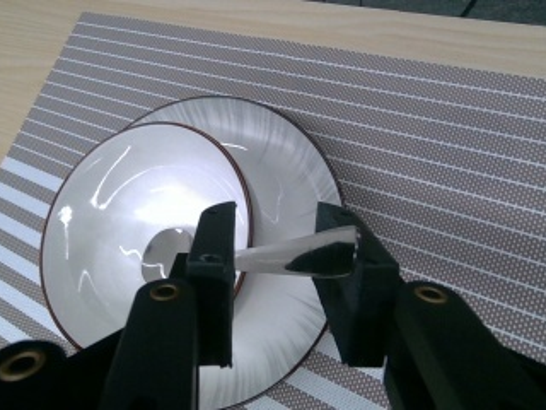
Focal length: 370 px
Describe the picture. A black two-fingered gripper holds a shiny utensil over a white bowl resting on a plate, on a striped placemat.
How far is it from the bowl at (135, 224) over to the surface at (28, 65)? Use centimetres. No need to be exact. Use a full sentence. The estimated distance from the surface at (28, 65) to the bowl at (135, 224) is 24 cm.
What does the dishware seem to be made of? It seems to be made of glazed ceramic.
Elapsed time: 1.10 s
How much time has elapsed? 1.10 s
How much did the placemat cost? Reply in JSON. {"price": null, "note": "can't tell from the photo"}
